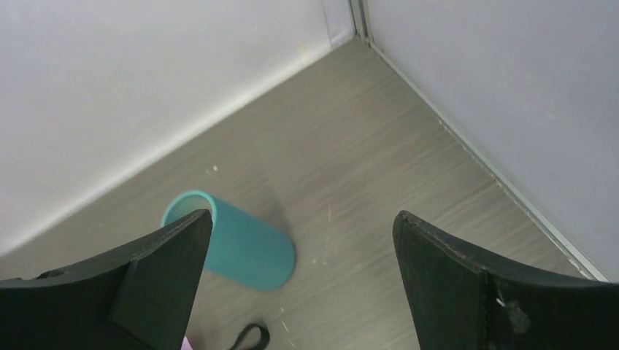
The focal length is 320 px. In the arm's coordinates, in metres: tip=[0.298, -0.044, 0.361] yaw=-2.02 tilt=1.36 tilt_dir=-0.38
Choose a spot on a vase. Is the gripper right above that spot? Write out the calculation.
Vase: pixel (244, 248)
Going straight down, the gripper lands at: (381, 299)
Gap right in the image ≈ -0.136 m
Gap up in the image ≈ 0.047 m
Image right, in the arm's axes = (cos(yaw), sin(yaw)) = (cos(-2.02), sin(-2.02)) = (-0.434, -0.901)
Image up, in the arm's axes = (-sin(yaw), cos(yaw)) = (0.901, -0.434)
Move = gap right × image right + gap up × image up = -0.136 × (-0.434, -0.901) + 0.047 × (0.901, -0.434) = (0.101, 0.102) m
Goal = tip + move = (0.298, -0.044) + (0.101, 0.102) = (0.399, 0.058) m
Length of the move = √(0.101² + 0.102²) = 0.144 m
Lined up (within 0.02 m)? 0.144 ≥ 0.02, so no
